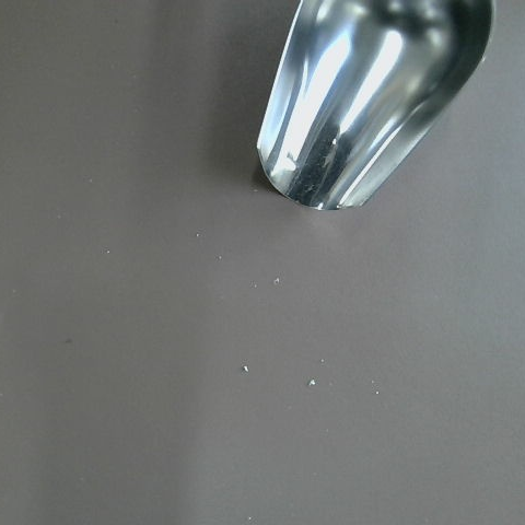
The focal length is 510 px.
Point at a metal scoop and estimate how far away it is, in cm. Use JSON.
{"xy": [371, 70], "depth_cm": 28.0}
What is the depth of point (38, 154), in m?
0.305
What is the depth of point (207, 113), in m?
0.302
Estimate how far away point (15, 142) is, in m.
0.305
